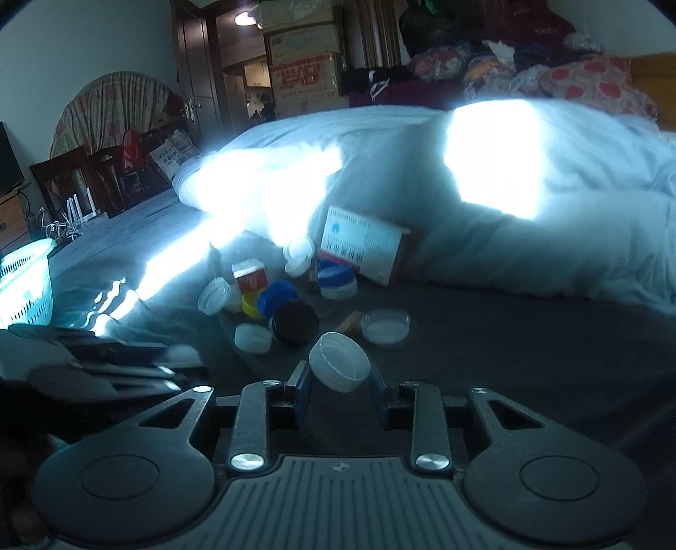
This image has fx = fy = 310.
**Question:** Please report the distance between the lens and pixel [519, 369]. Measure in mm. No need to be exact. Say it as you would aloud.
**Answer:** Two hundred one millimetres

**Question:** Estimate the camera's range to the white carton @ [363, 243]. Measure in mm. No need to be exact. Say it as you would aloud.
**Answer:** Three hundred forty-six millimetres

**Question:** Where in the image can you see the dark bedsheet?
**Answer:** [507, 360]

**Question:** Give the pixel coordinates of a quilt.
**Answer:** [571, 254]

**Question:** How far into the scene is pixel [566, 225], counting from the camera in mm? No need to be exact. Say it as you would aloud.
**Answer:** Two hundred thirty-six millimetres

